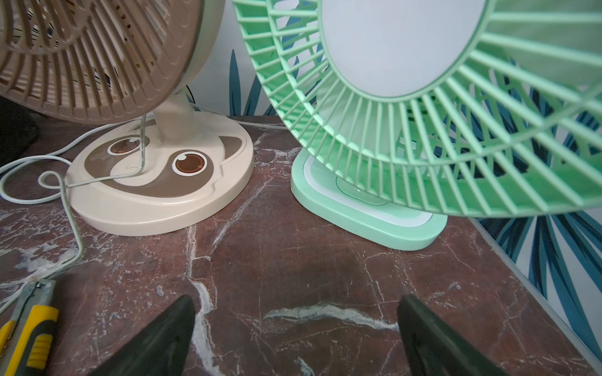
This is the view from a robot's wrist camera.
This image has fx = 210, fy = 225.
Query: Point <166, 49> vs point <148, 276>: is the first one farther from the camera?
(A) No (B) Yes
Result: (A) No
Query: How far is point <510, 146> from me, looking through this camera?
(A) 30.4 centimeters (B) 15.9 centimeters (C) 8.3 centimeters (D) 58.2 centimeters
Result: (C) 8.3 centimeters
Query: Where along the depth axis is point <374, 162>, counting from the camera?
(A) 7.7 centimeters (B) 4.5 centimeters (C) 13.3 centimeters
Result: (C) 13.3 centimeters
